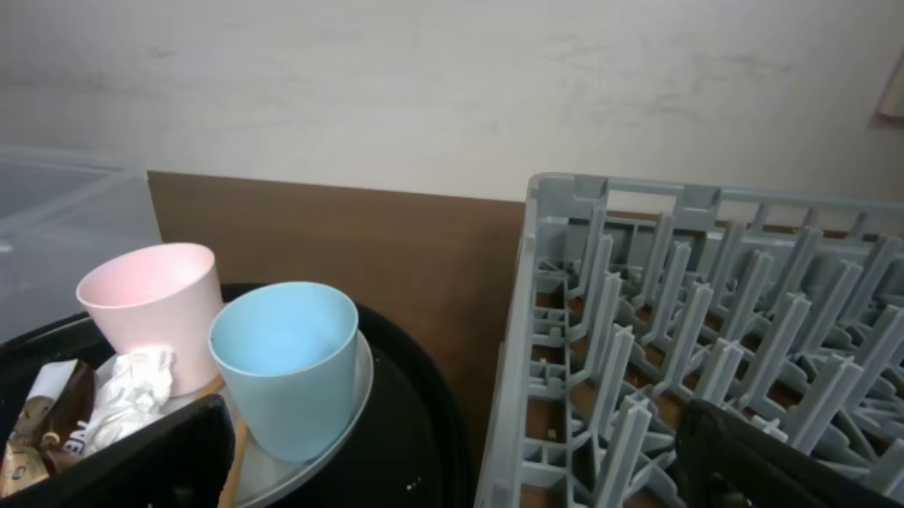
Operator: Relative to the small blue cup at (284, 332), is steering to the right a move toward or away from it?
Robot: away from
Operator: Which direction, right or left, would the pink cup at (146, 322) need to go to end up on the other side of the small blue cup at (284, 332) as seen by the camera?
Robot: right
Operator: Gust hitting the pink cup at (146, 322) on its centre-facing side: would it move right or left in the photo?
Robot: left
